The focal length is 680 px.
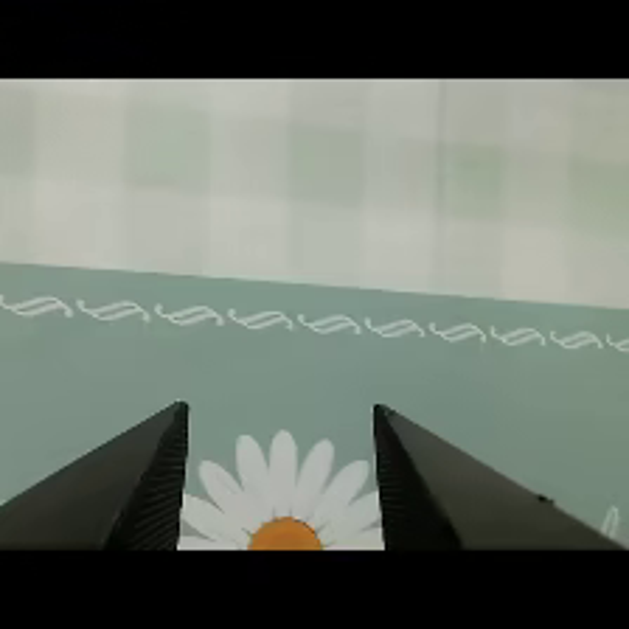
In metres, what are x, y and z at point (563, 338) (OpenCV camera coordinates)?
(0.146, 0.007, 0.365)

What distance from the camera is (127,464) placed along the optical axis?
0.089 meters

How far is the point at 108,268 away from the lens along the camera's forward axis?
12.36 inches

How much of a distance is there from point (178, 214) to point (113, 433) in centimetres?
10.7

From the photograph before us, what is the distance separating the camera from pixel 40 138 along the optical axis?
1.012ft

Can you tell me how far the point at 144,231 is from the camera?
0.318 m

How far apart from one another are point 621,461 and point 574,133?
182 millimetres

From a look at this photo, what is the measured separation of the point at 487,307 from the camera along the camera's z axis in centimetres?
35.6

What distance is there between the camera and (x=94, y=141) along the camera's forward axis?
1.029 feet

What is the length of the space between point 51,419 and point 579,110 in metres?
0.318

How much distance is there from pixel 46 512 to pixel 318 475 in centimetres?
26.5

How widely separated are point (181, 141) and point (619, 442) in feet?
0.925

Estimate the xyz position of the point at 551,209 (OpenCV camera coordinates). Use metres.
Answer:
(0.140, -0.063, 0.366)

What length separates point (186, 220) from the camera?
0.322m

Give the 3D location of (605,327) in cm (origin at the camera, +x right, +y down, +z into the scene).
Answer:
(17.2, 0.1, 37.1)

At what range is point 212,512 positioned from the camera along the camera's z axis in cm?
32.1

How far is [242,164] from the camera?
0.329 m

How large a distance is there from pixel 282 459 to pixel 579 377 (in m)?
0.170
